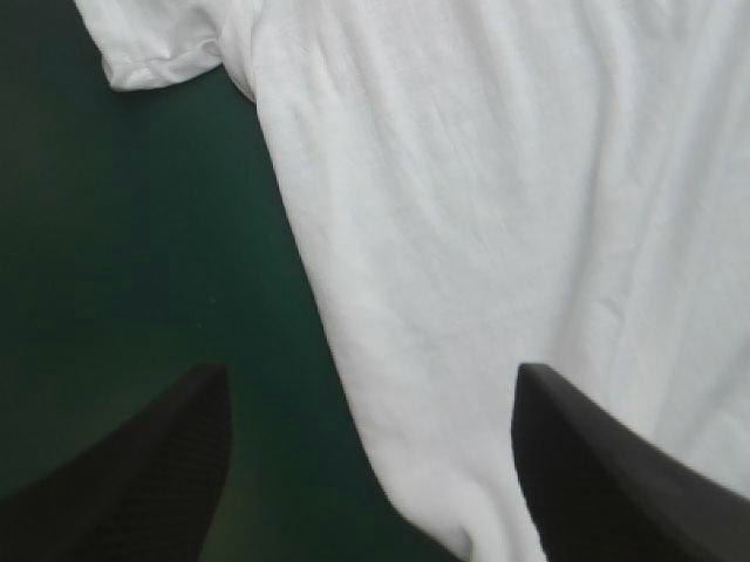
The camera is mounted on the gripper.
- To centre the T-shirt at (513, 178) in a zoomed-in view, which direction should the view window pan, left or right?
= right
- If the sleeve at (157, 43) is the target, is a leftward correction in the camera view the wrong move?
= no
